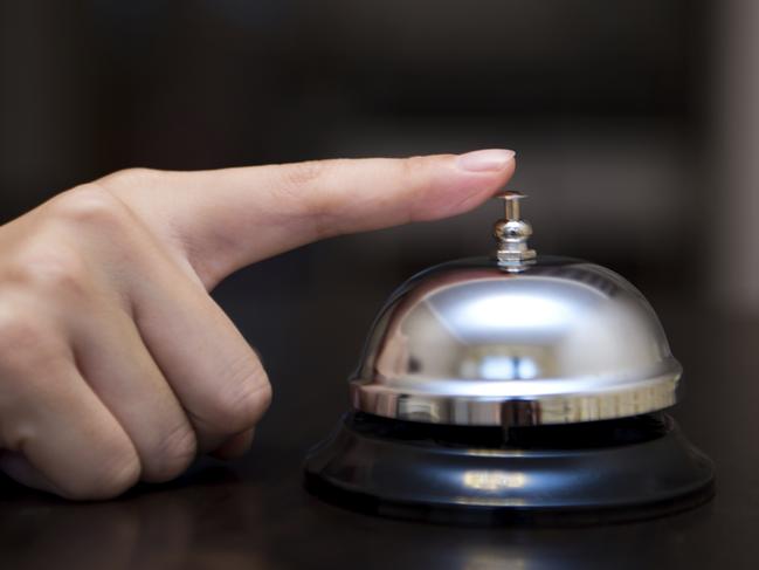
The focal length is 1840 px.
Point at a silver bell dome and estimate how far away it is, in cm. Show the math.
Location: (515, 342)
Edges: (365, 349), (664, 340)
Size in pixels = sqrt((664 - 365)^2 + (349 - 340)^2) = 299 px
Real size ≈ 6.4 cm
Depth = focal length * real size / size in pixels = 1840 * 6.4 / 299 = 39.4 cm
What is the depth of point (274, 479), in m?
0.419
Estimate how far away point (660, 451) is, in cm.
39.0
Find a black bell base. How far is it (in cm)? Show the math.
Location: (512, 469)
Edges: (305, 469), (712, 473)
Size in pixels = sqrt((712 - 305)^2 + (473 - 469)^2) = 407 px
Real size ≈ 8.4 cm
Depth = focal length * real size / size in pixels = 1840 * 8.4 / 407 = 38.0 cm
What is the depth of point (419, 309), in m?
0.403
